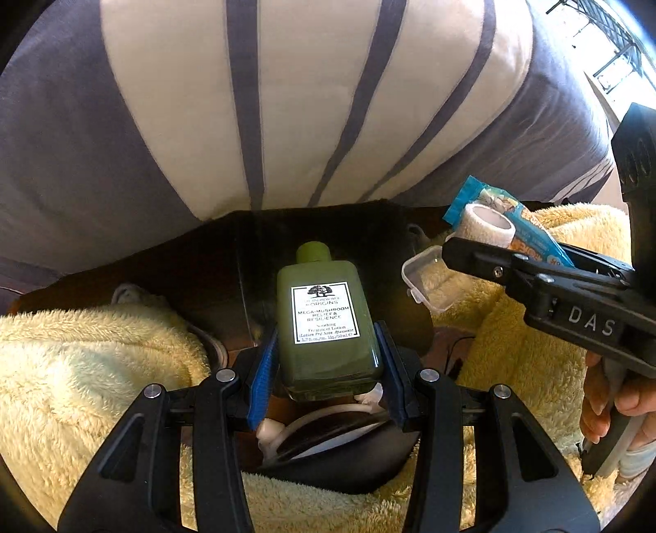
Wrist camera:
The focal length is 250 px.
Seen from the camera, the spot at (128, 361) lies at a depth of 7 in.
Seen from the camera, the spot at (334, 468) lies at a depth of 8 in.
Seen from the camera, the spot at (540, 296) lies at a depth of 3 in.
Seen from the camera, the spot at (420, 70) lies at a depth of 3 in.
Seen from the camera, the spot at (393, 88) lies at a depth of 4 in.
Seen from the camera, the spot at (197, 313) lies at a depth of 15 in.
